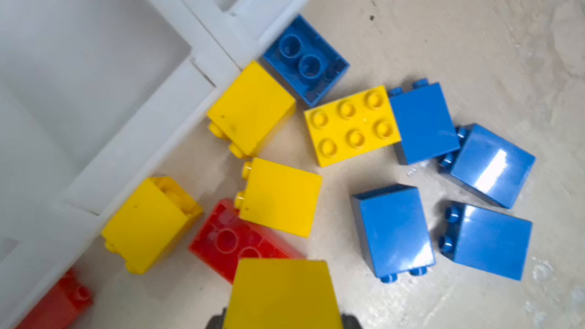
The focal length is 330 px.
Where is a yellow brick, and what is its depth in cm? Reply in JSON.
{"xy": [158, 213], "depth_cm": 17.6}
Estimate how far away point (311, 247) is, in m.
0.20
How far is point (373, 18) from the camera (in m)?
0.21
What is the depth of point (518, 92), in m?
0.20
